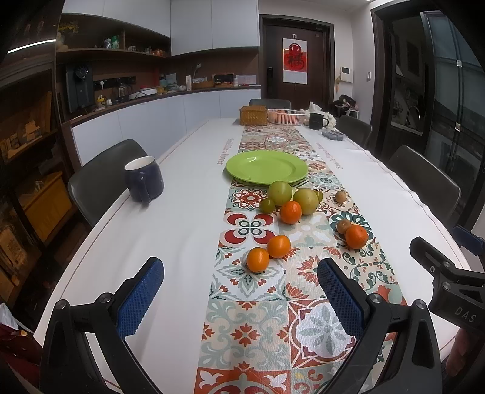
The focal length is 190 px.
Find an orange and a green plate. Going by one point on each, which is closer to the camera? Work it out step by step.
Orange: at (278, 245), depth ≈ 25.3 cm
Green plate: at (263, 167), depth ≈ 50.9 cm
Compare the depths: 25.3 < 50.9
Answer: orange
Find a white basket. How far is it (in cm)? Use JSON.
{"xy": [278, 116], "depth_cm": 101.0}
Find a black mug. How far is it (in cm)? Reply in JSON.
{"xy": [144, 178], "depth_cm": 36.1}
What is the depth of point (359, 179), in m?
0.465
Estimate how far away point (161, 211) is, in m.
0.368
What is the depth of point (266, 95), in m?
2.113
